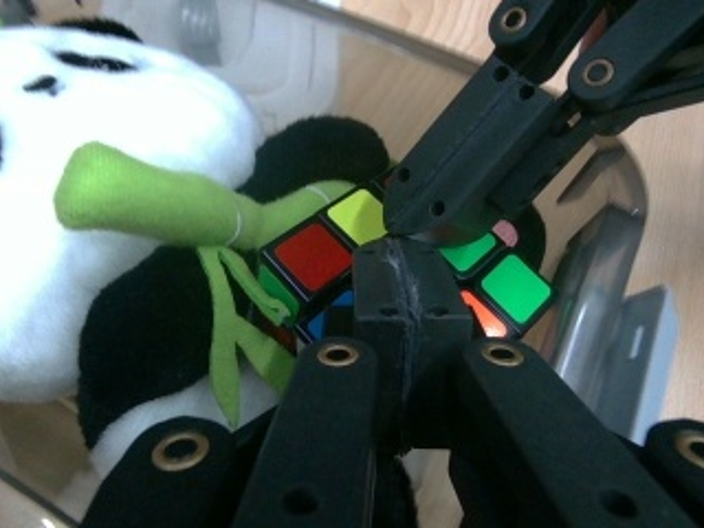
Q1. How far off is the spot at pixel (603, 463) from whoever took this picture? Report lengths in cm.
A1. 5.1 centimeters

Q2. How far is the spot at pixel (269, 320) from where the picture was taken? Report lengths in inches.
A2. 4.6 inches

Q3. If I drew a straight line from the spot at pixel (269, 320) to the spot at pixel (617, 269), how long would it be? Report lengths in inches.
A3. 3.6 inches

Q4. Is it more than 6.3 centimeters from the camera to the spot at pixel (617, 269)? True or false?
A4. true

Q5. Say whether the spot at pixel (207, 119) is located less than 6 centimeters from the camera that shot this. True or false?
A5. false

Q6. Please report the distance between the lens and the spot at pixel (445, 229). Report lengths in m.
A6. 0.090 meters

